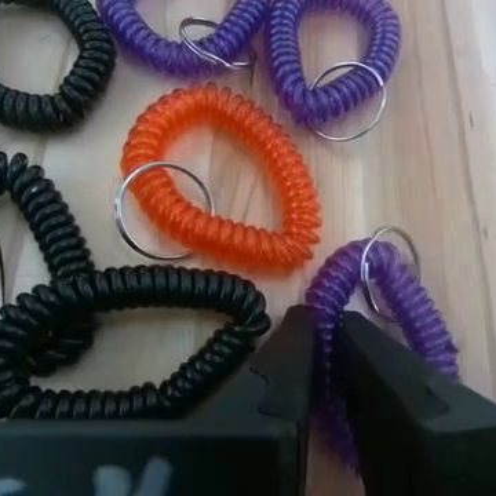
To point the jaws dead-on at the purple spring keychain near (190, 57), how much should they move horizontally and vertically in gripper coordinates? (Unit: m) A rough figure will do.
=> left by 0.03, then up by 0.06
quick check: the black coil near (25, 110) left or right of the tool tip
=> left
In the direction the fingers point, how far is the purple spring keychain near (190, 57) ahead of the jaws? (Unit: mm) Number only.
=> 23
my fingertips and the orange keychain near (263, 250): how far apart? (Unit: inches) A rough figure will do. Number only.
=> 1
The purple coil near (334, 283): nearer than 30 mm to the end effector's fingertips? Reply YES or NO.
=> YES
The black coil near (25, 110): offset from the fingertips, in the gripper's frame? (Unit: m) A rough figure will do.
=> left by 0.07, then up by 0.05, then forward by 0.01
